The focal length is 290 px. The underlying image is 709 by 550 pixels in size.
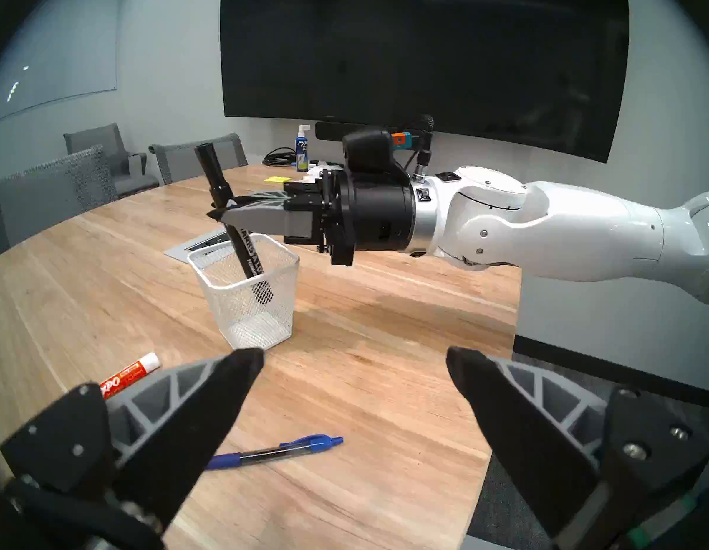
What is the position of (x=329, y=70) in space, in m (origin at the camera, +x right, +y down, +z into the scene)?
(-0.099, -0.807, 1.055)

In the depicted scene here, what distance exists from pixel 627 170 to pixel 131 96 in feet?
9.616

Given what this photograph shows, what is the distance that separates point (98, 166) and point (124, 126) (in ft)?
5.526

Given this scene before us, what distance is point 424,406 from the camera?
0.282 meters

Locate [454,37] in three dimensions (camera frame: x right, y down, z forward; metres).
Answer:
(0.328, -0.779, 0.822)

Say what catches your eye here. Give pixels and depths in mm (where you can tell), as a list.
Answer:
- thick black marker (213, 169): 221 mm
- blue pen (277, 452): 227 mm
- white mesh pen holder (248, 307)

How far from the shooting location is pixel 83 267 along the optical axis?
18.32 inches

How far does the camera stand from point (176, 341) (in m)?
0.337

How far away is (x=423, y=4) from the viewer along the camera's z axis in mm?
806

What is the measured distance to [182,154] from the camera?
3.434 feet

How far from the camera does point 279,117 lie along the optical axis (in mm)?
1240

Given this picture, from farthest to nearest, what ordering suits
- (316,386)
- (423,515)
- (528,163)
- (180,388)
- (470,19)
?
(528,163), (470,19), (316,386), (423,515), (180,388)

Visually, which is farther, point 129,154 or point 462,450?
point 129,154

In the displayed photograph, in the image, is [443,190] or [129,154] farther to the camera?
[129,154]

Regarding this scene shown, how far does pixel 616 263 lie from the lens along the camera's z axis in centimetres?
24.4

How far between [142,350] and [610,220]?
521mm

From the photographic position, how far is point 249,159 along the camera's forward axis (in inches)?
61.71

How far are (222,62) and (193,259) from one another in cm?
143.8
